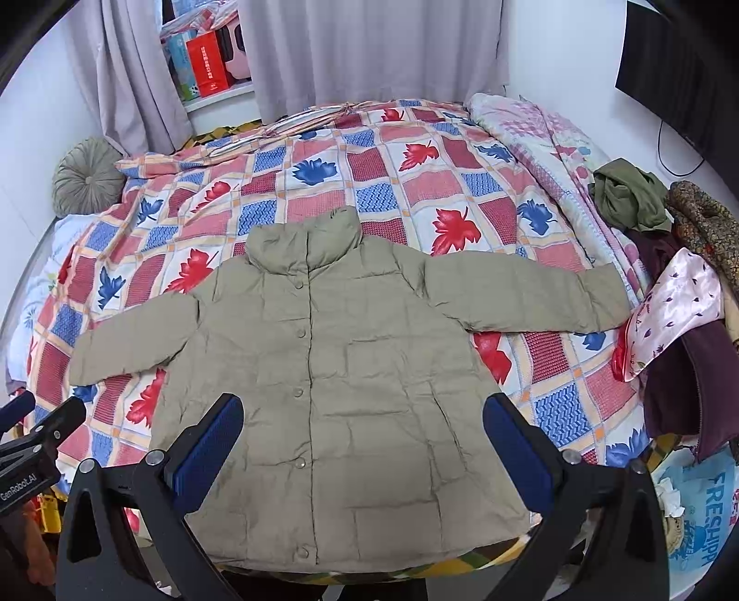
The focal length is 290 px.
Q: Estimate depth: pixel <270, 311>. (Unit: inches) No need to be exact.
A: 19 inches
Q: What's the distance from my viewpoint to pixel <460, 542>? (Unit: inches) No need to be exact.
A: 10 inches
Q: please estimate depth for pixel <433, 225>
(Unit: inches) No need to be exact.
A: 22 inches
Q: Camera-to-pixel <383, 371> range? (Unit: inches) No need to be exact.
A: 16 inches
Q: Depth estimate for pixel <177, 215>, please. (Unit: inches) No need to be exact.
A: 25 inches
Q: how far is it pixel <536, 474> to pixel <383, 371>
(Unit: inches) No need to be exact.
A: 13 inches
Q: What's the range from the camera to pixel <447, 230>? (Unit: inches) No need to be exact.
A: 22 inches
Q: Not the pixel distance, the real one: how far is pixel <270, 311> from pixel <177, 215>? (Unit: inches) No need to be exact.
A: 19 inches
